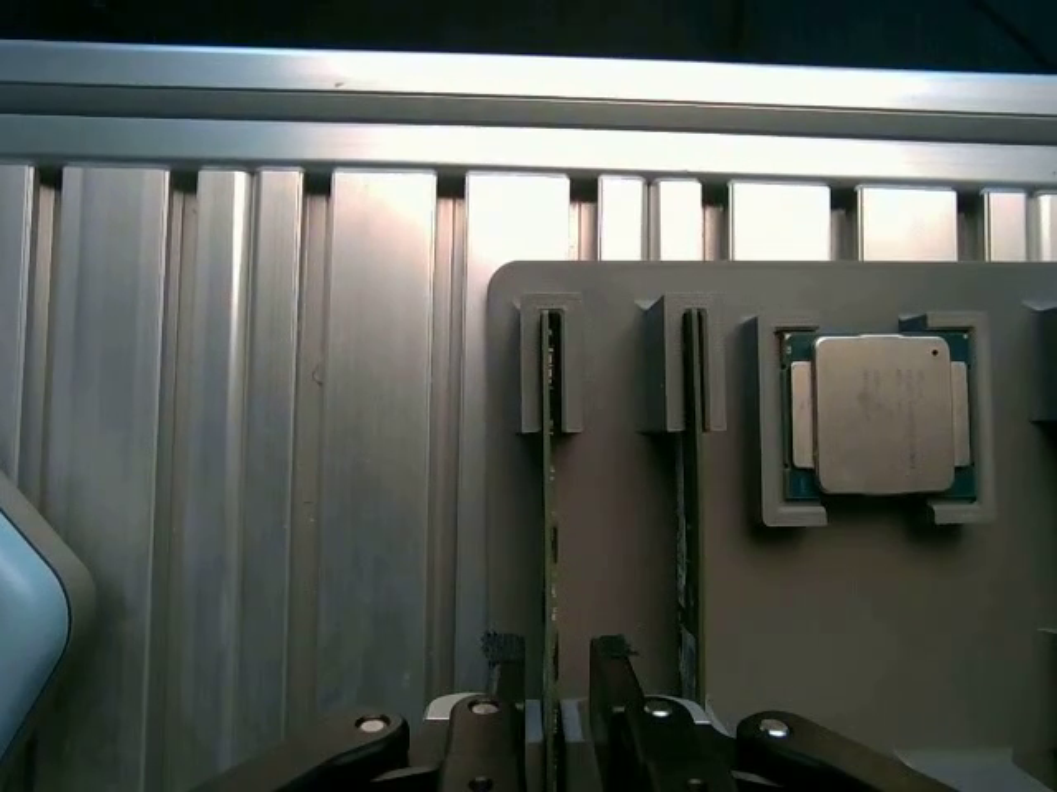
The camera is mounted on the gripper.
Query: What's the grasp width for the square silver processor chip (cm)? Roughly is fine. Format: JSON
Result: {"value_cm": 4}
